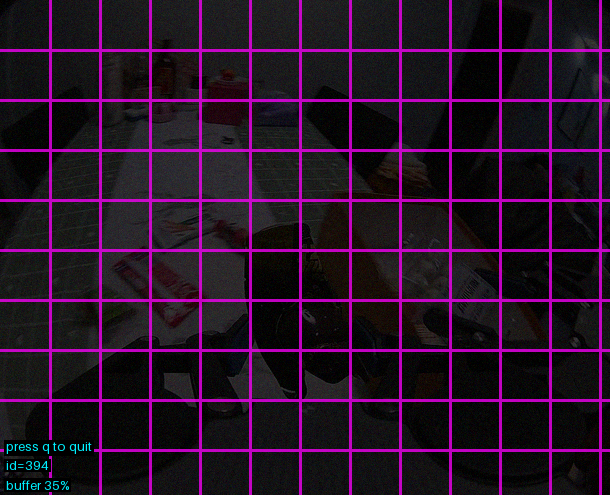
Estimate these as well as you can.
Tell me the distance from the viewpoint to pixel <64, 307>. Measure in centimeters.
26.5
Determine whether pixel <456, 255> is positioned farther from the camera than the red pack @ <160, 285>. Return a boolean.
True
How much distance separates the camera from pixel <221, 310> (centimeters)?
33.2
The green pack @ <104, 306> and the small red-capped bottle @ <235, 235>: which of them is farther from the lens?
small red-capped bottle
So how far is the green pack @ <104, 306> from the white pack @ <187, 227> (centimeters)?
18.3
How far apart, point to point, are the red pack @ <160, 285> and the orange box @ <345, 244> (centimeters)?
23.5
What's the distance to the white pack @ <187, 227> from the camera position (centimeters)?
40.4
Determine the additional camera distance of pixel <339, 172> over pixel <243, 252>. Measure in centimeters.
25.7
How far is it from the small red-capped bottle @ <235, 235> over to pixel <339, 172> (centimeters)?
36.5
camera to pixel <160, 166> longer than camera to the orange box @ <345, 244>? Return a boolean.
True
